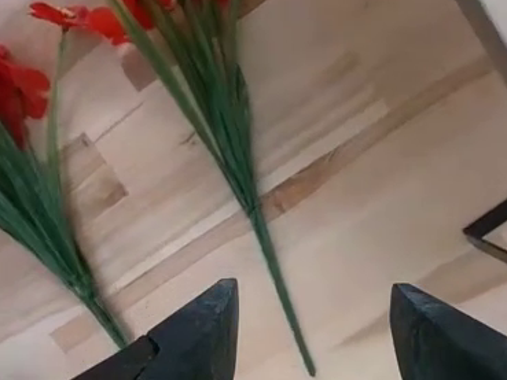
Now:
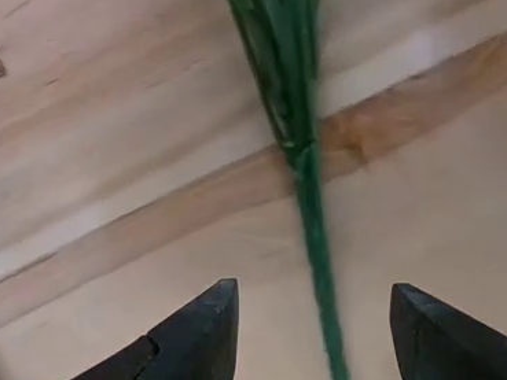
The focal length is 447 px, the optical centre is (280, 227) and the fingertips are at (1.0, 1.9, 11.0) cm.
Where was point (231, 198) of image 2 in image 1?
[227, 234]
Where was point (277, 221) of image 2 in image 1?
[248, 242]
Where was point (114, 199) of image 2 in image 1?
[177, 241]
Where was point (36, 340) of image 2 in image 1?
[146, 310]
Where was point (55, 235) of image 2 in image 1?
[153, 260]
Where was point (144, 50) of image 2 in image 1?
[183, 177]
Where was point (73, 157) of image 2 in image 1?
[157, 225]
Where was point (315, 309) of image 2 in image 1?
[272, 281]
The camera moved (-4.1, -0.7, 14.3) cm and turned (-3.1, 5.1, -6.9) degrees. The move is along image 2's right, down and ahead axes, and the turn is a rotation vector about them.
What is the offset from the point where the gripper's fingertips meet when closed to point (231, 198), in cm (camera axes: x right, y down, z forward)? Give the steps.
Same point in image 1: (227, 234)
Lens distortion: small
Without the rotation = (227, 234) rotated by (3.1, -5.1, 6.9) degrees = (187, 201)
Shift in x = 187 - 231 = -44 px
Pixels from centre = 187 - 280 = -93 px
Depth = (focal length × move right - pixels from centre × move ahead) / shift = (447 × (-4.1) - (-93) × 14.3) / (-44) = (-1832.7 - (-1329.9)) / (-44) = -502.8 / (-44) = 11.4 cm
Right of the camera = (x - centre x) × depth / focal length = (231 - 280) × 11.4 / 447 = -1.2 cm
Down from the camera = (y - centre y) × depth / focal length = (198 - 227) × 11.4 / 447 = -0.7 cm
Offset = (right, down, depth) - fingertips = (-1.2, -0.7, 11.4) - (1.0, 1.9, 11.0) = (-2.2, -2.6, 0.4) cm
Between the fingers? no
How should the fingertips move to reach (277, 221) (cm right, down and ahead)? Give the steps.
Same point in image 1: (248, 242)
Lens distortion: small
Without the rotation = (248, 242) rotated by (3.1, -5.1, 6.9) degrees = (208, 211)
Shift in x = 208 - 277 = -69 px
Pixels from centre = 208 - 280 = -72 px
Depth = (focal length × move right - pixels from centre × move ahead) / shift = (447 × (-4.1) - (-72) × 14.3) / (-69) = (-1832.7 - (-1029.6)) / (-69) = -803.1 / (-69) = 11.6 cm
Right of the camera = (x - centre x) × depth / focal length = (277 - 280) × 11.6 / 447 = -0.1 cm
Down from the camera = (y - centre y) × depth / focal length = (221 - 227) × 11.6 / 447 = -0.2 cm
Offset = (right, down, depth) - fingertips = (-0.1, -0.2, 11.6) - (1.0, 1.9, 11.0) = (-1.1, -2.1, 0.6) cm
Between the fingers? maybe
